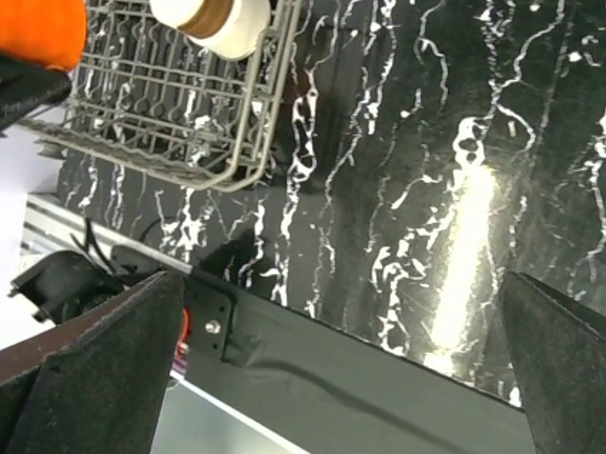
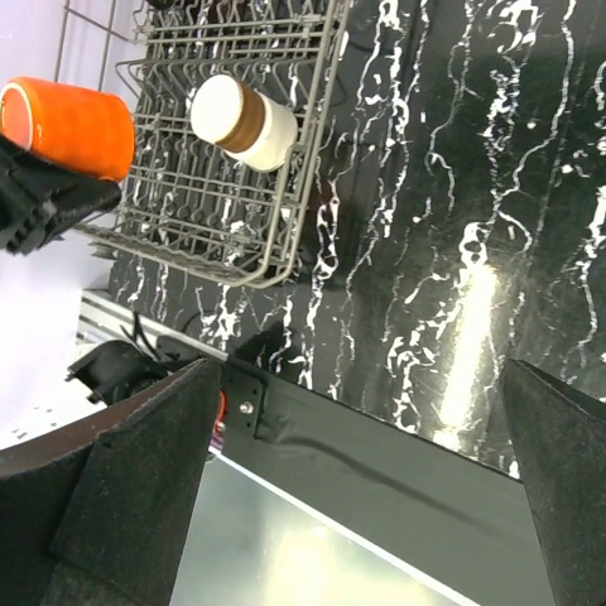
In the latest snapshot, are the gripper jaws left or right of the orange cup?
right
